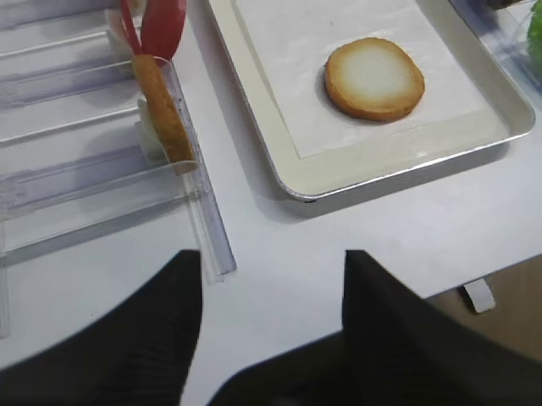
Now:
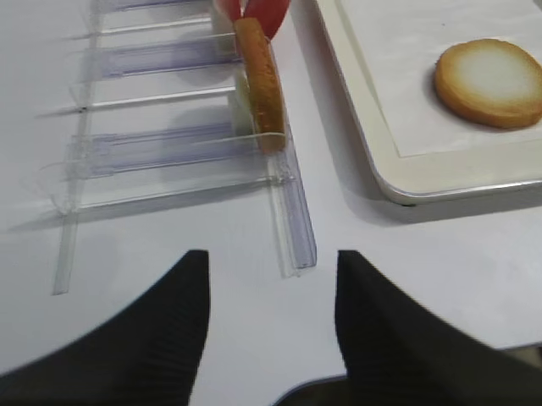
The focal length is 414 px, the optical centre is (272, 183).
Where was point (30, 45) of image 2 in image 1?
out of view
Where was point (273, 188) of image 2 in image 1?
[191, 203]
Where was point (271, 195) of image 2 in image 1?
[190, 210]
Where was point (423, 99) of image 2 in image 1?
[316, 99]
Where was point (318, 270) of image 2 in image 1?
[239, 273]
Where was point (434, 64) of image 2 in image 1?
[323, 66]
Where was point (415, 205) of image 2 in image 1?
[315, 200]
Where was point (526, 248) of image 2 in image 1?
[405, 226]
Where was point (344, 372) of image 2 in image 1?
[269, 357]
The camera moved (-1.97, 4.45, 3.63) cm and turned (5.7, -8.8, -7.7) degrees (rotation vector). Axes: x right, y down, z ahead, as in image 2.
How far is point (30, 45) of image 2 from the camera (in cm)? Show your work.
Same point in image 1: out of view, so can't triangulate
Depth: about 44.0 cm
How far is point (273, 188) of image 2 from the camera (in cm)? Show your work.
Same point in image 1: (191, 203)
Lens distortion: small
Without the rotation = (191, 203) rotated by (-5.7, 8.8, 7.7) degrees = (250, 237)
Shift in y = 237 - 188 = 49 px
Pixels from centre = 237 - 183 = 54 px
Depth = (focal length * move down - pixels from centre * move ahead) / shift = (414 * 4.45 - 54 * 3.63) / 49 = (1842.3 - 196.02) / 49 = 1646.28 / 49 = 33.6 cm
